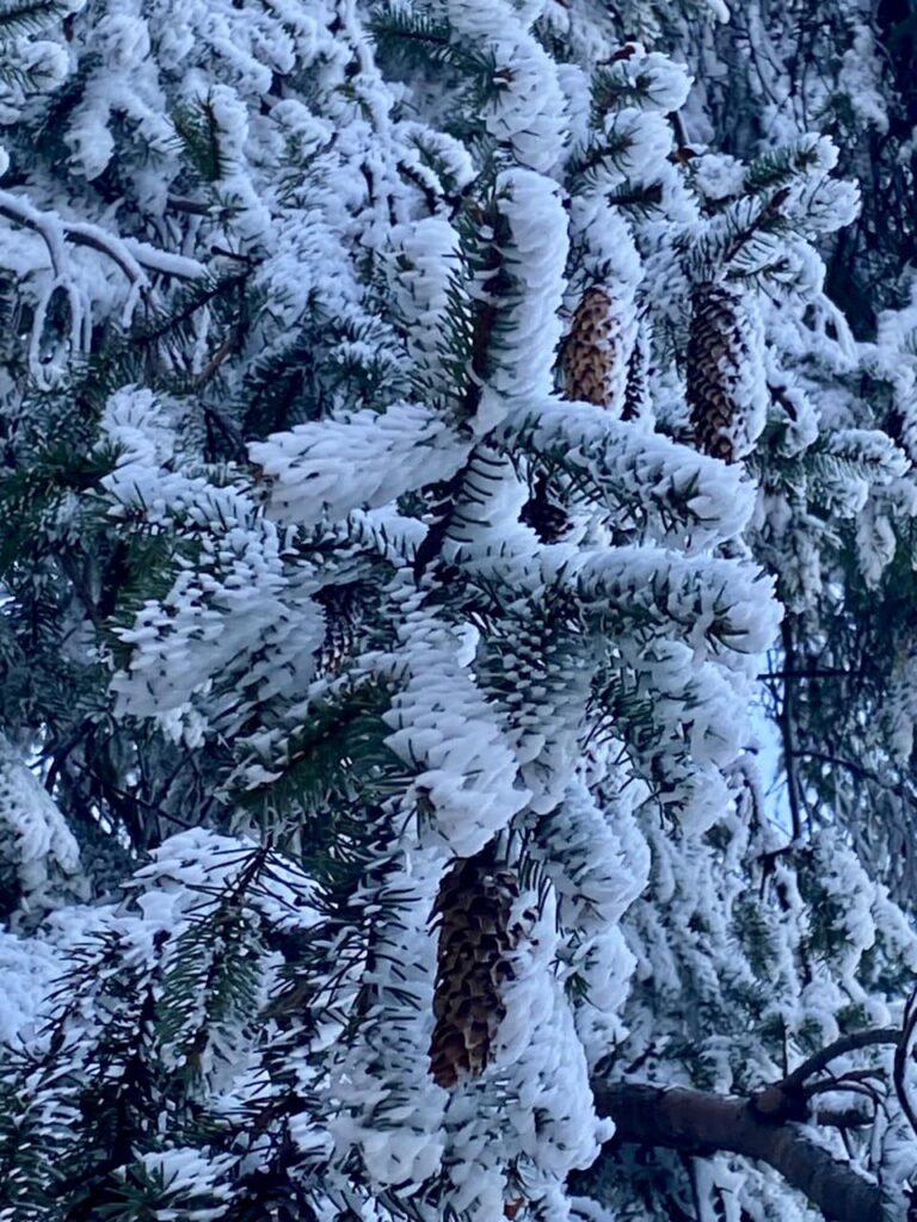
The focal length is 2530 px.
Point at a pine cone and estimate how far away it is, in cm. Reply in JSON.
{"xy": [469, 964], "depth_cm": 122.4}
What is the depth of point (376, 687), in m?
1.21
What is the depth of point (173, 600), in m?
1.22
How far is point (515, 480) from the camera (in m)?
1.28
